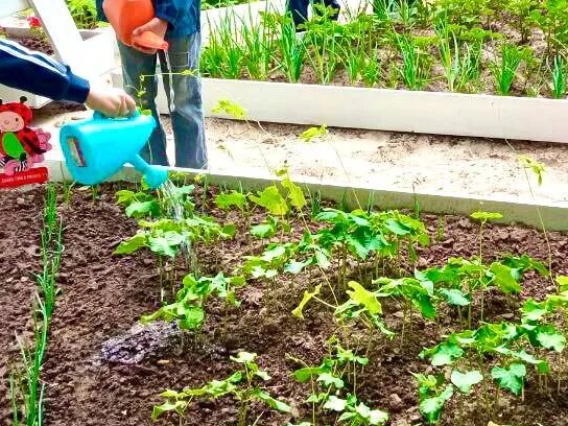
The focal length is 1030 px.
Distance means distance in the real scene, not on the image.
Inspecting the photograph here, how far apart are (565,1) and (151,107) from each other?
204 centimetres

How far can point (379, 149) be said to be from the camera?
4.52 meters

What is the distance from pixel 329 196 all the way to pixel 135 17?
3.17 ft

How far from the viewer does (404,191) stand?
3.11 metres

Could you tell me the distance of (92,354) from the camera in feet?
8.48

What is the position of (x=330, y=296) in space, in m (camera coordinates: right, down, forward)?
(0.12, 0.22, 2.74)

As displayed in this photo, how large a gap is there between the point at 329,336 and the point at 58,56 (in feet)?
9.21

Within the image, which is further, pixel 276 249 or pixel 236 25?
pixel 236 25

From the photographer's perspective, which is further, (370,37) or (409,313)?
(370,37)

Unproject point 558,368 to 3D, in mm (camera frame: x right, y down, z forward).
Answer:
(632, 358, 2364)

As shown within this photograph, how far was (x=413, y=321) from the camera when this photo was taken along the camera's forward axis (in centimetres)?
260

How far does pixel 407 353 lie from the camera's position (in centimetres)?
248

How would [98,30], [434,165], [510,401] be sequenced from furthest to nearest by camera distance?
[98,30] → [434,165] → [510,401]

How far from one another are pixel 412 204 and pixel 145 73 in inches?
51.6

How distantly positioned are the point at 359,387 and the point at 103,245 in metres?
1.03

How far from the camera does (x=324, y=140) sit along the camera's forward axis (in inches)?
185

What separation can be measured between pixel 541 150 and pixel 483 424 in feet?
7.99

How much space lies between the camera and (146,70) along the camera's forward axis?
12.9 ft

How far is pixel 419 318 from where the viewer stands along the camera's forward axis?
2618 mm

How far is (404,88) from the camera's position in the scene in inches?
188

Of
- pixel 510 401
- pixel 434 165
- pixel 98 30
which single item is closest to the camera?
pixel 510 401

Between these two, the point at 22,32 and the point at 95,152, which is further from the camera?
the point at 22,32

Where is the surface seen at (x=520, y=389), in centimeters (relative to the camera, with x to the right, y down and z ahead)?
(46, 35, 202)
